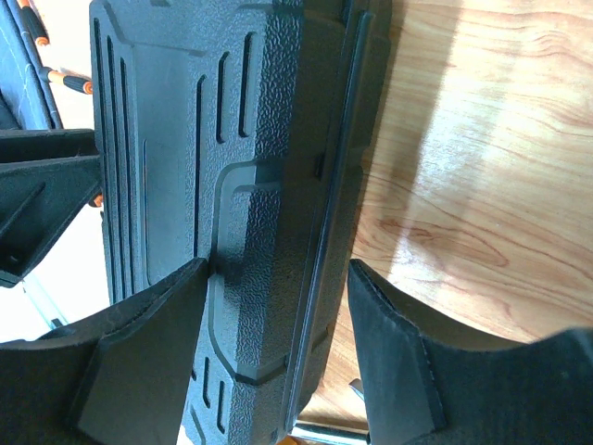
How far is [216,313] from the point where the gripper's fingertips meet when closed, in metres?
0.035

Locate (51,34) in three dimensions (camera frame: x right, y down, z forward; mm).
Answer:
(-259, -198, 381)

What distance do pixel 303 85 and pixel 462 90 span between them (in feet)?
0.213

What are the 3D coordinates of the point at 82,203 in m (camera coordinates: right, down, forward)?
(-0.124, -0.010, 0.208)

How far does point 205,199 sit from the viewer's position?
0.466 ft

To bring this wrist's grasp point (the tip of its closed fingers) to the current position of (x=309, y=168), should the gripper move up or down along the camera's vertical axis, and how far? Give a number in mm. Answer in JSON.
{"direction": "up", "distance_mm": 38}

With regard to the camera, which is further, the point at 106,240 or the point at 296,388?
the point at 106,240

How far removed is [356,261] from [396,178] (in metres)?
0.045

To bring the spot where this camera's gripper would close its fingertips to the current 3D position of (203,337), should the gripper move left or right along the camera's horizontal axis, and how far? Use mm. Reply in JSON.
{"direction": "left", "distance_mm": 36}

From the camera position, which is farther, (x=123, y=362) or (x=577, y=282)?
(x=577, y=282)

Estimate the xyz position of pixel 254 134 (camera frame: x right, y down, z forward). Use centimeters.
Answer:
(-1.3, -2.7, 11.6)

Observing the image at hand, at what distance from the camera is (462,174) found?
0.460 feet

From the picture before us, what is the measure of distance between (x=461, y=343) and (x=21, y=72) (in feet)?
1.848

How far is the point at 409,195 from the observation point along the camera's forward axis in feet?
0.515

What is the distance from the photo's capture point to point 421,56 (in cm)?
14.1

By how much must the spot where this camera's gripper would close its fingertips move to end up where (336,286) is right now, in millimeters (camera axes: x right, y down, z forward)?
(27, 13, 26)

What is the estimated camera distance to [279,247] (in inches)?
5.28

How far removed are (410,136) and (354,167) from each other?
2.9cm

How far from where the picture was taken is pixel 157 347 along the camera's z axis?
9.2cm

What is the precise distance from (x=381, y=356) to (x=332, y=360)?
0.124 m

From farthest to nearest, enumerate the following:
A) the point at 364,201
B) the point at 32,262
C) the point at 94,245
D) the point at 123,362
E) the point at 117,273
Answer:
1. the point at 94,245
2. the point at 117,273
3. the point at 32,262
4. the point at 364,201
5. the point at 123,362

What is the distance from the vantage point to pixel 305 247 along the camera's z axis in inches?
5.66

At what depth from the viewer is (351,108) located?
127mm

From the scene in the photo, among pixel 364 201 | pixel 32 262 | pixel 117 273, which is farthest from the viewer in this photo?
pixel 117 273

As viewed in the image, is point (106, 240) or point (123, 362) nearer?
point (123, 362)

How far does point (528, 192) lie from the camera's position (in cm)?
12.7

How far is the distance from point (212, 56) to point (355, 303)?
100mm
